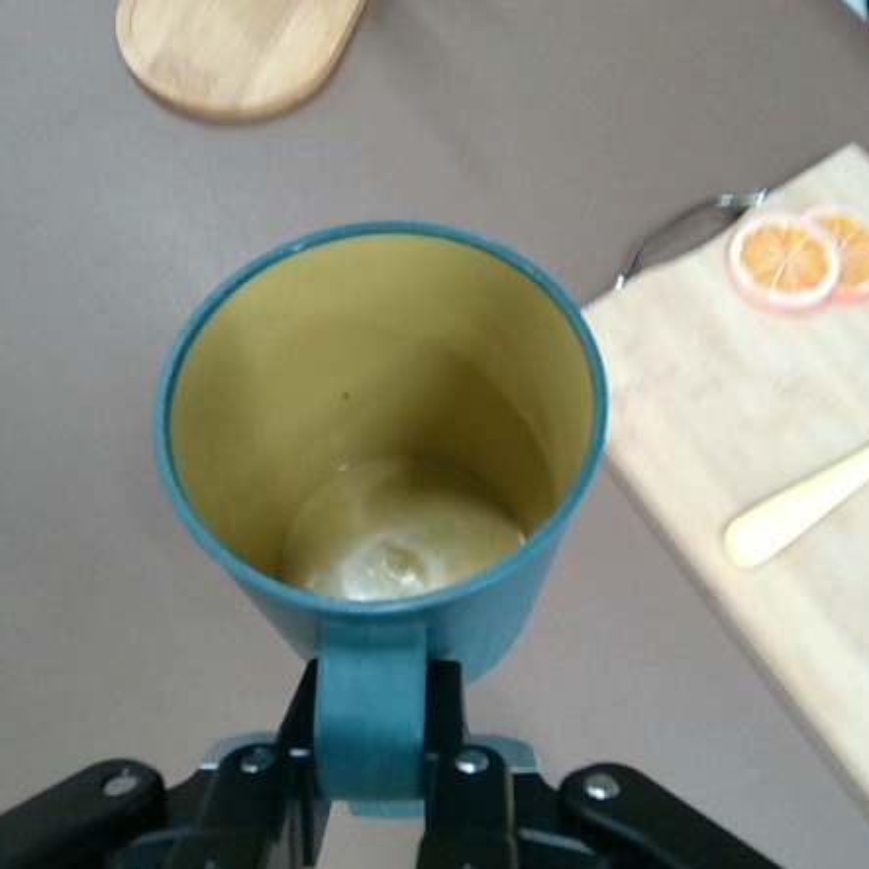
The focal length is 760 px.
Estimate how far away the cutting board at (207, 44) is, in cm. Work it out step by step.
Actual span ≈ 13.4 cm
Edge pixels: (120, 44), (344, 44)
Span in the image = 344 - 120 = 224 px
Depth = focal length * actual span / span in the image = 760 * 13.4 / 224 = 45.5 cm
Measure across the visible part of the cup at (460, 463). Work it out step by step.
Actual span ≈ 6.7 cm
Edge pixels: (239, 579), (604, 389)
Span in the image = sqrt((604 - 239)^2 + (579 - 389)^2) = 411 px
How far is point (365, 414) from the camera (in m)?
0.188
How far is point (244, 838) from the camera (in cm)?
9.2
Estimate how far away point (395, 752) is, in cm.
11.9
